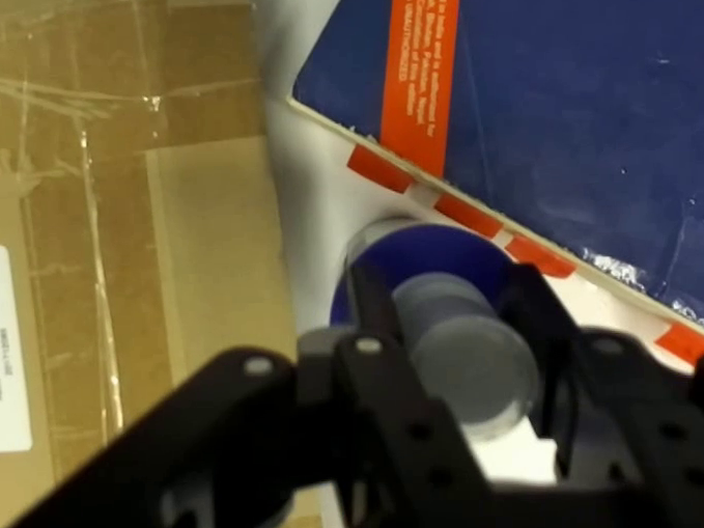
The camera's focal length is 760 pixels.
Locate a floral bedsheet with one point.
I can't find the floral bedsheet in this picture.
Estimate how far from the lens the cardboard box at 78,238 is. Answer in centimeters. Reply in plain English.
Estimated at 26.8 centimeters.
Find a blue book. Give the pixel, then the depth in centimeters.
597,39, 27.5 centimeters
